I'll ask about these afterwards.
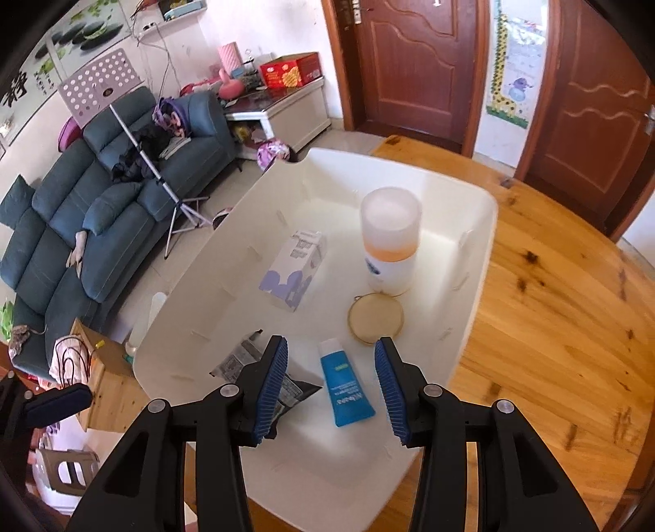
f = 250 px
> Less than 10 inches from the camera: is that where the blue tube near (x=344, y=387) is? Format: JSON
{"answer": true}
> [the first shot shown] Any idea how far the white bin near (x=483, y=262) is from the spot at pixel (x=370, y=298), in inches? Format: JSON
{"answer_in": 4.5}
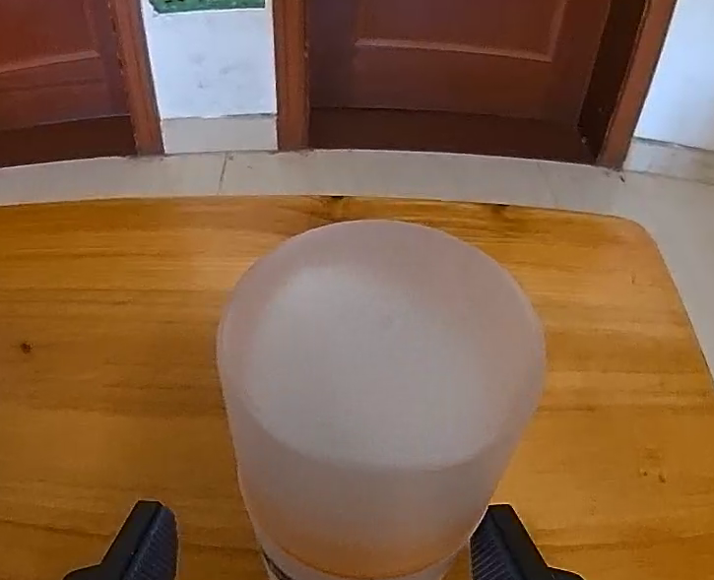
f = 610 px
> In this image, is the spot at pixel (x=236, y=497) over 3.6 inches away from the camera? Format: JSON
{"answer": true}
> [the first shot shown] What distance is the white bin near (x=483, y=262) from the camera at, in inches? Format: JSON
{"answer_in": 6.6}
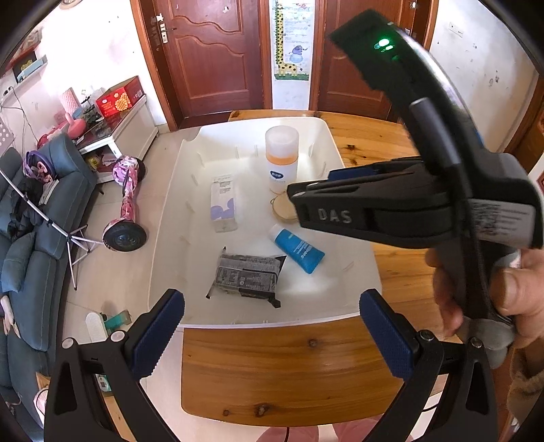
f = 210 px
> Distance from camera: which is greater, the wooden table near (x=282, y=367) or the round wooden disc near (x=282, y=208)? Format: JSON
{"answer": "round wooden disc"}
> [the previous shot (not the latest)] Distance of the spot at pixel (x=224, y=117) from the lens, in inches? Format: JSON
{"answer_in": 54.8}
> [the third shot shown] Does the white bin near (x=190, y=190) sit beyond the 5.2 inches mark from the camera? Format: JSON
{"answer": true}
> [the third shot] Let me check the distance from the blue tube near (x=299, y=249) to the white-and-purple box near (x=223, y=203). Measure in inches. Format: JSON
{"answer_in": 5.0}
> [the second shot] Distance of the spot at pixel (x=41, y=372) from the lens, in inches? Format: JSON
{"answer_in": 8.0}
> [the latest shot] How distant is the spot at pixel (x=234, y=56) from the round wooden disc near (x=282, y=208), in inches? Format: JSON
{"answer_in": 63.0}
